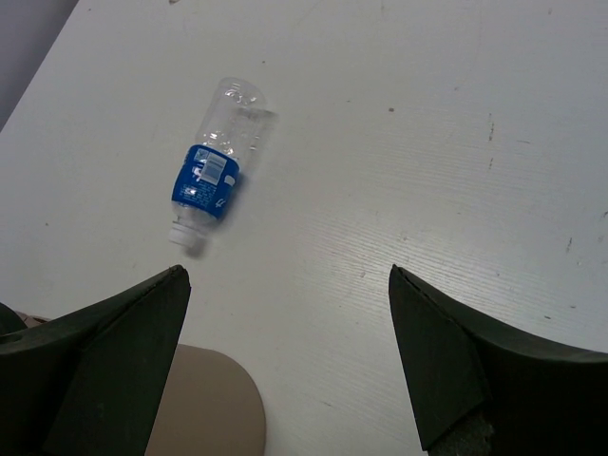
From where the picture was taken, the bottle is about 494 millimeters away.
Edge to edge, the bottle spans 63 millimeters.
